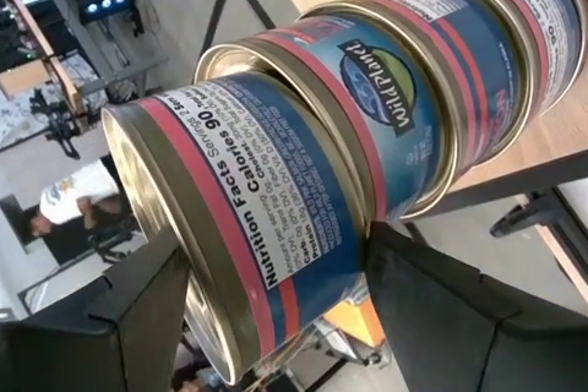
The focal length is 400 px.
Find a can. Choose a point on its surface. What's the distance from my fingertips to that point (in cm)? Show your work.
Where the fingertips would meet: at (275, 244), depth ≈ 11.0 cm
Can: at (228, 158), depth ≈ 8.7 cm
Ahead = object depth - fingertip depth = 8.7 - 11.0 = -2.3 cm
Right of the fingertips ≈ -1.2 cm
Down from the fingertips ≈ -2.3 cm
Total distance = √(ahead² + right² + down²) = √((-2.3)² + (-1.2)² + (-2.3)²) = 3.5 cm
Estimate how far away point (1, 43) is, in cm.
340.0
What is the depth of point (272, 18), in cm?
198.7
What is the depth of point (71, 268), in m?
3.364
